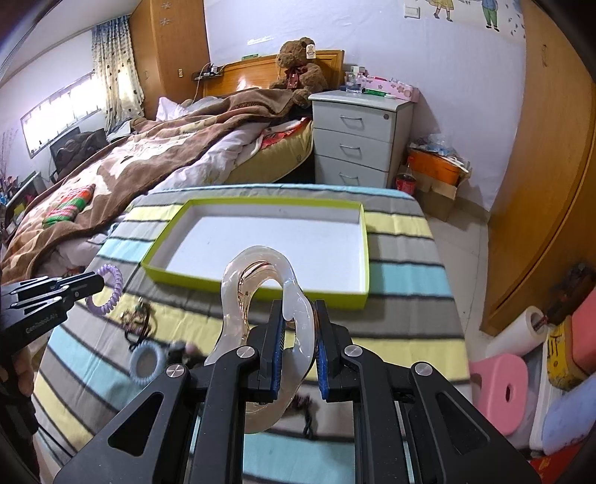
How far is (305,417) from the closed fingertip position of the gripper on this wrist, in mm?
107

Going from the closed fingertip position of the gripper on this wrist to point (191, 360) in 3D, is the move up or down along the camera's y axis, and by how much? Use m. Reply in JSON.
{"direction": "down", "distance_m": 0.070}

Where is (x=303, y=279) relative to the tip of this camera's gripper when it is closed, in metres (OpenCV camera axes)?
(0.007, -0.004, 0.132)

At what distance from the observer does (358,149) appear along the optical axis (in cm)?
91.8

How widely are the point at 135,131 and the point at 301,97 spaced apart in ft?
6.37

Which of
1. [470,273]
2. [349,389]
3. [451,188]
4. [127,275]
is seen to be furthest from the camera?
[451,188]

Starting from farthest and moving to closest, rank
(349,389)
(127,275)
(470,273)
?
(470,273)
(127,275)
(349,389)

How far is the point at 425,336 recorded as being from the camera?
0.650 ft

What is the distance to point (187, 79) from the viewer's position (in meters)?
1.52

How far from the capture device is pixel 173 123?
1162 mm

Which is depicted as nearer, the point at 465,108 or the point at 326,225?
the point at 326,225

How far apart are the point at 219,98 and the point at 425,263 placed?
205.0cm

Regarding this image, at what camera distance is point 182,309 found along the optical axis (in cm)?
23.9

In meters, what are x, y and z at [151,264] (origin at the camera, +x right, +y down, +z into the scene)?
(-0.196, 0.019, 0.266)

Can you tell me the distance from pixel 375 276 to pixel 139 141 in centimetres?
160.3

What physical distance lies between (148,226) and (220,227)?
160mm

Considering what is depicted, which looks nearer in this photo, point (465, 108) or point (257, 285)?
point (257, 285)

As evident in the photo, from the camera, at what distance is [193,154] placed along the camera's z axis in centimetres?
76.3

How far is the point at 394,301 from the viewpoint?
232 millimetres

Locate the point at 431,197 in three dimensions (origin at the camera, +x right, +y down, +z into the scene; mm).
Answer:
(697, -271, 1019)

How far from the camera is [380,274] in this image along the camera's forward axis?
25.9 cm

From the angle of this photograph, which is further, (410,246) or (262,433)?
(410,246)

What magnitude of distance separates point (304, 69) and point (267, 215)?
106.1cm

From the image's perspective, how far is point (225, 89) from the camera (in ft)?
5.20

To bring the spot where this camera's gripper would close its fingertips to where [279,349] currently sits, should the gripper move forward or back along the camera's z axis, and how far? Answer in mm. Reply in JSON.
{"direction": "back", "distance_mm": 45}

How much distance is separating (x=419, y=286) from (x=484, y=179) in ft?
4.10

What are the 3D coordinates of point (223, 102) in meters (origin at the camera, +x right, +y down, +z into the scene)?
(-0.426, -0.866, 1.095)
